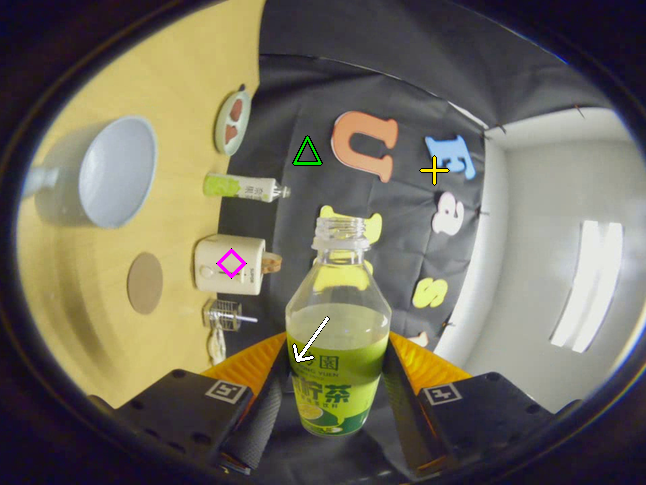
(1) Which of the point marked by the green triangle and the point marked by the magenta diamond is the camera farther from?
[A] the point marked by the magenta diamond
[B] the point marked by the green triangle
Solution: B
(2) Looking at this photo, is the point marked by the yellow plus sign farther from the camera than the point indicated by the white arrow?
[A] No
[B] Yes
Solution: B
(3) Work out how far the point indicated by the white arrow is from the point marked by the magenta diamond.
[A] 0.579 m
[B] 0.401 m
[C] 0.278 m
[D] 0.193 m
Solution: B
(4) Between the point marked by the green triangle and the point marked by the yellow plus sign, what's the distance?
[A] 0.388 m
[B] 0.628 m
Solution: B
